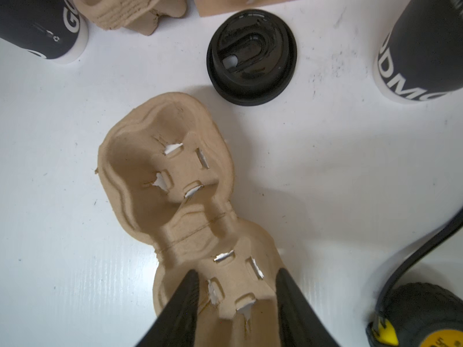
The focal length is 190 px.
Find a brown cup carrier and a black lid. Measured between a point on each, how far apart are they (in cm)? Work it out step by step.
Brown cup carrier: at (166, 171), depth ≈ 19.8 cm
Black lid: at (251, 57), depth ≈ 18.0 cm
Offset in the image plane ≈ 13.1 cm
Depth offset = 19.8 − 18.0 = 1.8 cm
Total distance = √(offset in the image plane² + depth offset²) = √(13.1² + 1.8²) = 13.2 cm
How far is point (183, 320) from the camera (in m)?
0.069
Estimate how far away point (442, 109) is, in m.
0.171
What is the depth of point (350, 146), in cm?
17.8
